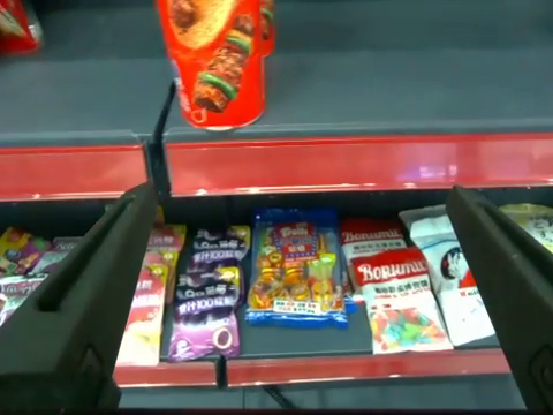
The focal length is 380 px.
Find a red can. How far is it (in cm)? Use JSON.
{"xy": [211, 28], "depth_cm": 22.4}
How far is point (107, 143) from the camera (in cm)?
27.1
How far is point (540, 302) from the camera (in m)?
0.08
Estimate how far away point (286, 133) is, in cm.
27.1
